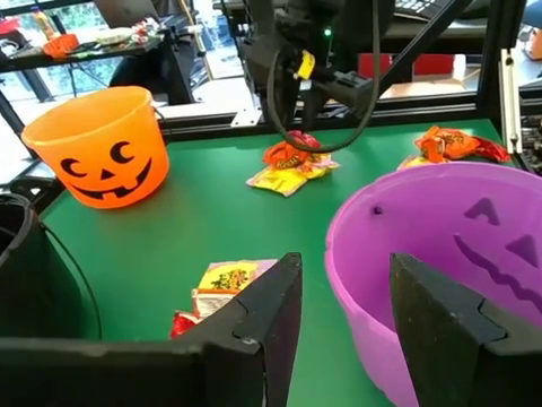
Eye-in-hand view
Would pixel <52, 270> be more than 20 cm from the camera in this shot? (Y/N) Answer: Y
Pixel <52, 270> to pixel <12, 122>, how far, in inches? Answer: Around 114.9 in, point to point.
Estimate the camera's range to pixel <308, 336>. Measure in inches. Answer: I'd estimate 13.3 in.
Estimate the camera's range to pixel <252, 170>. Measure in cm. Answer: 58.3 cm, roughly.
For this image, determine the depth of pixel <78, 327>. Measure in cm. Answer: Close to 39.6 cm.
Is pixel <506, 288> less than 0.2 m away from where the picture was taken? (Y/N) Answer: N
